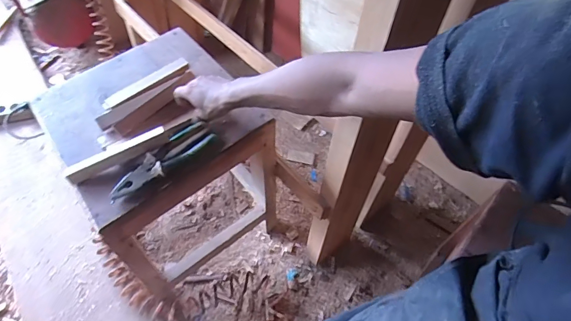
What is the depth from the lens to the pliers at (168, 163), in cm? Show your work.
Edge pixels: (110, 198), (209, 129)
Real span across the line of sight ≈ 20.4 cm
Span in the image = √((209 − 110)² + (198 − 129)²) = 121 px
Focal length ≈ 390 px
Distance from the camera = focal length × real span / span in the image = 390 × 20.4 / 121 = 65.8 cm
